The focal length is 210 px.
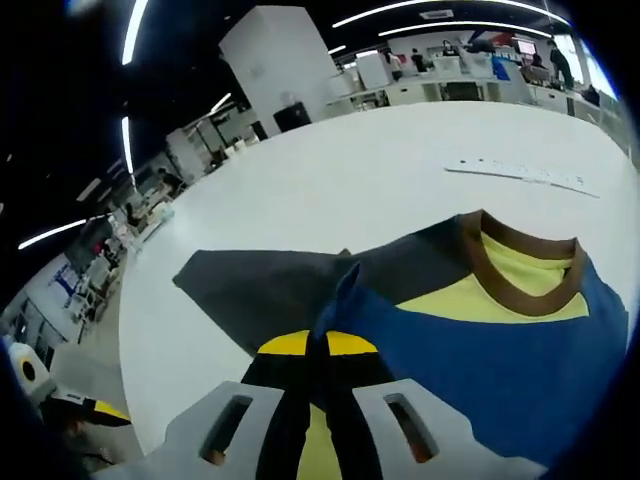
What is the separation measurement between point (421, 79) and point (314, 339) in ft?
7.887

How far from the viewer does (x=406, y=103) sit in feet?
5.335

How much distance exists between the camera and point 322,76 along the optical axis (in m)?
2.339

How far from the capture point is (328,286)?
0.185 metres

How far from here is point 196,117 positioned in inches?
166.55

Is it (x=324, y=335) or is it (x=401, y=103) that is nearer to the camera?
(x=324, y=335)

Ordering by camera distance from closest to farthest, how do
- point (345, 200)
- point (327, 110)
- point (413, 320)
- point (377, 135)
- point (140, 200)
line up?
point (413, 320)
point (345, 200)
point (377, 135)
point (327, 110)
point (140, 200)

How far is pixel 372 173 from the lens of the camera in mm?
327

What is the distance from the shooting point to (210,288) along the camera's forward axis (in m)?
0.270

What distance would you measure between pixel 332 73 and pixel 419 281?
341.0 centimetres

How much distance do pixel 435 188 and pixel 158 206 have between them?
4.135 ft

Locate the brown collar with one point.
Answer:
(520, 255)

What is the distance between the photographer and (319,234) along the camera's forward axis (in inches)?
10.38

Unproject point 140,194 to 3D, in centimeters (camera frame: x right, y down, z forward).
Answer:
(-442.0, -112.8, 383.6)

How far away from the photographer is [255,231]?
34.0 centimetres

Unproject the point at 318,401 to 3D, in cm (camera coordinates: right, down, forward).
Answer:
(0.1, 10.8, 11.1)

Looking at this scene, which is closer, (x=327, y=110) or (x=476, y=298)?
(x=476, y=298)

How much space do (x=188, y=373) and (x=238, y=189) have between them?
0.516 m
